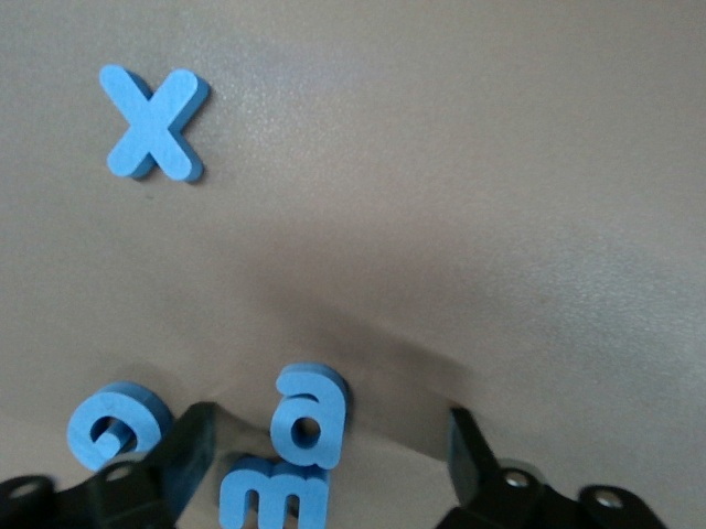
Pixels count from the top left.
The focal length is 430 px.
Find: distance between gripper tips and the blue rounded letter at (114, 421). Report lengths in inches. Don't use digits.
Three inches
